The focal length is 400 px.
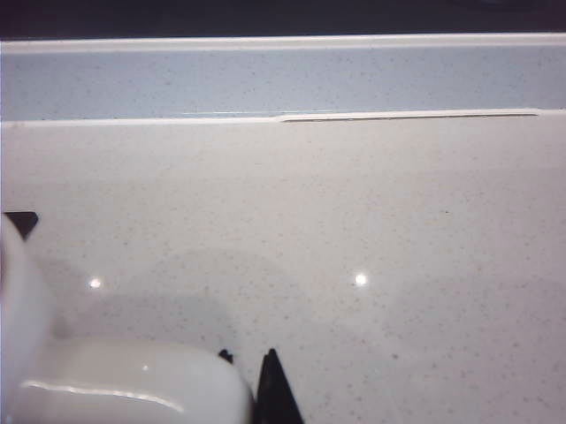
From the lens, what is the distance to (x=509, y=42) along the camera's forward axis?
0.280 meters

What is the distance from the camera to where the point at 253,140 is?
279 mm

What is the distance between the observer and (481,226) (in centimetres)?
21.0

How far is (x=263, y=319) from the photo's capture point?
6.52 inches

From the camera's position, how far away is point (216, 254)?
19.4 centimetres

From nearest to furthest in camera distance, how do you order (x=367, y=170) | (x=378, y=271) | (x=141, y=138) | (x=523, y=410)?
(x=523, y=410) → (x=378, y=271) → (x=367, y=170) → (x=141, y=138)

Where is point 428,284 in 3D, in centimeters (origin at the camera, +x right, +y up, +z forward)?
(6.3, -3.3, 18.0)

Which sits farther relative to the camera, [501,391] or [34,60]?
[34,60]

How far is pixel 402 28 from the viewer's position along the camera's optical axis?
0.285 m

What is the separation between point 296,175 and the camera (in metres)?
0.246

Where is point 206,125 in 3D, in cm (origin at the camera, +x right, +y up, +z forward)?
(-6.0, 6.2, 29.4)

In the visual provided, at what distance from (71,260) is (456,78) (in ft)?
0.894

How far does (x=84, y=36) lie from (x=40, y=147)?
0.081m

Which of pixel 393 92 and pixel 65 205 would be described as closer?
pixel 65 205

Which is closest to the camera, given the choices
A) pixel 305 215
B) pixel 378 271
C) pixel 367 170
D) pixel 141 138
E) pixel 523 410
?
pixel 523 410

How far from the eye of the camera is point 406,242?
202 millimetres

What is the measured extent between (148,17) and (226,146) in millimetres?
99

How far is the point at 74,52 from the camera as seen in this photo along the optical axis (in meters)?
0.263

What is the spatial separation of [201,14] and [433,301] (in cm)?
23.0

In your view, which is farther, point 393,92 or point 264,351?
point 393,92

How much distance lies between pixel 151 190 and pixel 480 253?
0.179 m

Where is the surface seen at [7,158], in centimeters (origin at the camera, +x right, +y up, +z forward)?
(-18.0, 3.4, 25.9)

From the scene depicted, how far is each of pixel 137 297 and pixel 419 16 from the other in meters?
0.255
